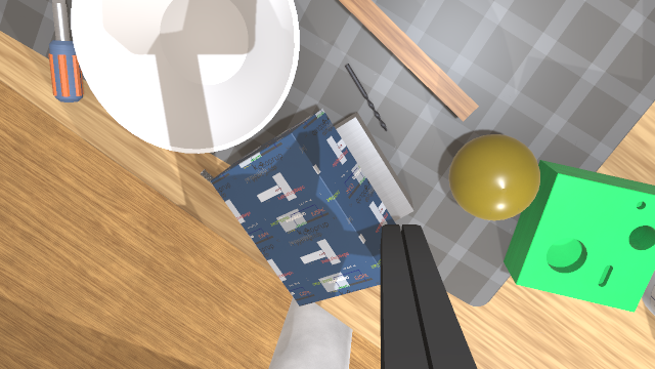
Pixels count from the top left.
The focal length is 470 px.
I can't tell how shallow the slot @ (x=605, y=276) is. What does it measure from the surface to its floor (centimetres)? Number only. 0.4
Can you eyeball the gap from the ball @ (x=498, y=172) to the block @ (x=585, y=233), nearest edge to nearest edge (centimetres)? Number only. 0.8
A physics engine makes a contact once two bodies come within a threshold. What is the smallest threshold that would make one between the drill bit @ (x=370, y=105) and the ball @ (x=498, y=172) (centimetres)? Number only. 5.4
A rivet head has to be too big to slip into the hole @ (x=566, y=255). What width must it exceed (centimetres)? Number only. 2.8
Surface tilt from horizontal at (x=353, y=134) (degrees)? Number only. 0
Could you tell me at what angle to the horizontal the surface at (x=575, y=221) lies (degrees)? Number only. 0
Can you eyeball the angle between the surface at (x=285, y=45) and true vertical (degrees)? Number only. 45
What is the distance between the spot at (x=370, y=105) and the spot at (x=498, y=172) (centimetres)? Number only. 10.7
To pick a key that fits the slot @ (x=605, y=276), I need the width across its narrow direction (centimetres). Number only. 0.6
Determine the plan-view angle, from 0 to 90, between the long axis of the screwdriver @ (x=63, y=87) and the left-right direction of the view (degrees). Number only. 86
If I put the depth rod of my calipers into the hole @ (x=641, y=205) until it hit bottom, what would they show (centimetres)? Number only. 0.5
